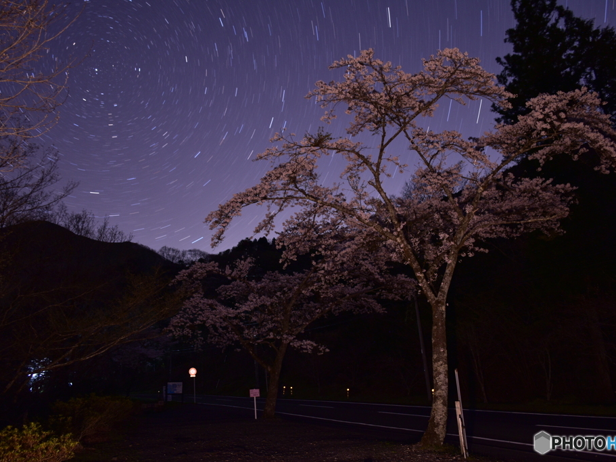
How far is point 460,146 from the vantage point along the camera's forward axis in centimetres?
1183

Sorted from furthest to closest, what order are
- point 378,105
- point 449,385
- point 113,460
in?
point 449,385 > point 378,105 > point 113,460

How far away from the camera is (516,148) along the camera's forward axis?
11958 mm

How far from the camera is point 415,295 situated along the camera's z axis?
89.2 ft

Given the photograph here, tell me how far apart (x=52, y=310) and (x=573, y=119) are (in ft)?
55.4

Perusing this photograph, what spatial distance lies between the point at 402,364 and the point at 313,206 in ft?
82.3

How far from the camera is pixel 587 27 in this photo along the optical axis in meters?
26.3

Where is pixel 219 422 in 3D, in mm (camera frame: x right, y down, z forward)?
(-3607, 7798, 18393)

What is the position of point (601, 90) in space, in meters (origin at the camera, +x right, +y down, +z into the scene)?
(16.04, -7.65, 24.75)

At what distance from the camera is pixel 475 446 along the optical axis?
456 inches

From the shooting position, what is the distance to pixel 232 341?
2778 centimetres

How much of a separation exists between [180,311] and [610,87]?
2566 centimetres

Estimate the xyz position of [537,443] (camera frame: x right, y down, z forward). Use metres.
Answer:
(5.98, 5.54, 11.80)

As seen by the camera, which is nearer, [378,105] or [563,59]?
[378,105]

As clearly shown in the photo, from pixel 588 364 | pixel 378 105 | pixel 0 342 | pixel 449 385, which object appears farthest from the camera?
pixel 449 385

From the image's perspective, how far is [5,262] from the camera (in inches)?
542

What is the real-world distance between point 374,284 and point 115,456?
13943 mm

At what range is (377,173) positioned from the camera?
1175cm

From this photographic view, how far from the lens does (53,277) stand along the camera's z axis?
60.2 feet

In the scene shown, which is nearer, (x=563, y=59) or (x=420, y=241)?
(x=420, y=241)

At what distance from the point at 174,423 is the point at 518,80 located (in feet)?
85.9

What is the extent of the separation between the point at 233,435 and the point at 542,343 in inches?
734

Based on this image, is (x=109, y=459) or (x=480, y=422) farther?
(x=480, y=422)
